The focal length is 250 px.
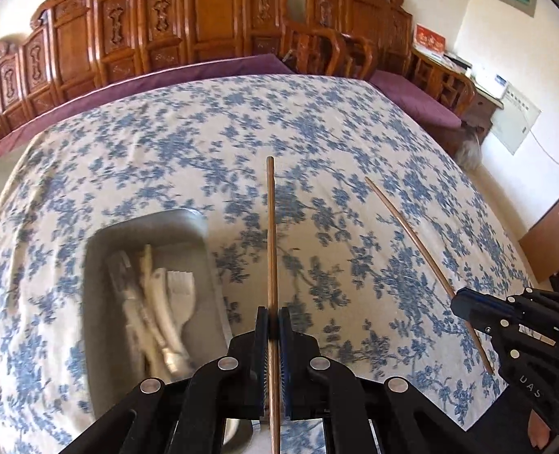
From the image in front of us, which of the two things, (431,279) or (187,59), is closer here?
(431,279)

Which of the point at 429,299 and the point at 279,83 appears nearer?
the point at 429,299

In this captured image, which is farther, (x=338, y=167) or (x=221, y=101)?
(x=221, y=101)

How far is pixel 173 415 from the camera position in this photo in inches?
2.23

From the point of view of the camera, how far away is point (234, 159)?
345mm

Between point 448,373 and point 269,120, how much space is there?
46.7cm

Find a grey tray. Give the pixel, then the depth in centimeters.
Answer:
(193, 236), 24.3 centimeters

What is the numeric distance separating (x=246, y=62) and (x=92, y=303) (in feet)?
3.67

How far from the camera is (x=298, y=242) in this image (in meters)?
0.27

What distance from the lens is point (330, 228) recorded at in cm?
29.0

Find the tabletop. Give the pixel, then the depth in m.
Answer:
[355, 147], 0.402 m

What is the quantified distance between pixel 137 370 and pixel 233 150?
1.016ft

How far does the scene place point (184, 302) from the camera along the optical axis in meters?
0.21

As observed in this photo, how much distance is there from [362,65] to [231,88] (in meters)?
0.51

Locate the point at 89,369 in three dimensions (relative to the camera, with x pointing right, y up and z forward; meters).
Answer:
(-0.144, -0.103, 0.124)

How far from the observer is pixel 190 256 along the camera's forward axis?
24.4cm

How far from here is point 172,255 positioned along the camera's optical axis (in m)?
0.24

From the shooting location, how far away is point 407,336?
0.22 m

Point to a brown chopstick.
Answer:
(271, 236)

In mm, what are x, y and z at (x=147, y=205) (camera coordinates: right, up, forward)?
(-166, 31, 284)
